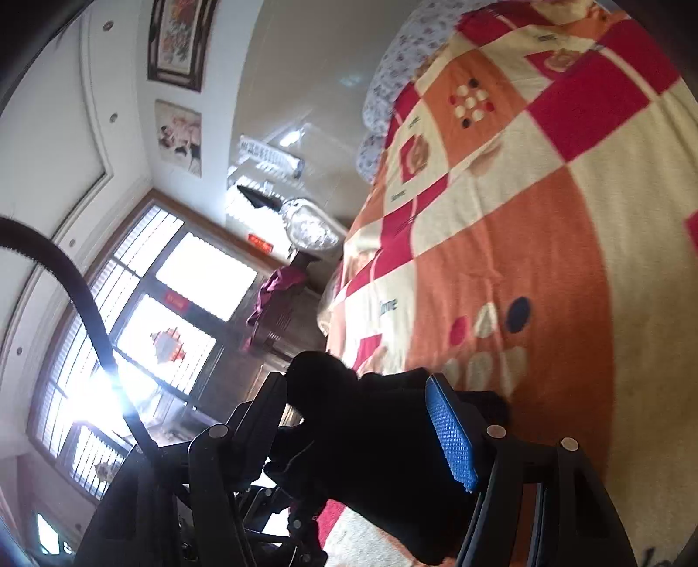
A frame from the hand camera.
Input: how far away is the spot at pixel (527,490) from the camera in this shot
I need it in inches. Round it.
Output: 4 inches
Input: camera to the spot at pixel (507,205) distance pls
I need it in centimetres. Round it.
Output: 22 centimetres
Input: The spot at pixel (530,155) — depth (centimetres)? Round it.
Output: 19 centimetres
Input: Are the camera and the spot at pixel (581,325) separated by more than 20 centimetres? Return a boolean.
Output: false
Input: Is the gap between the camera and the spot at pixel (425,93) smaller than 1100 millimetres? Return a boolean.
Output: true
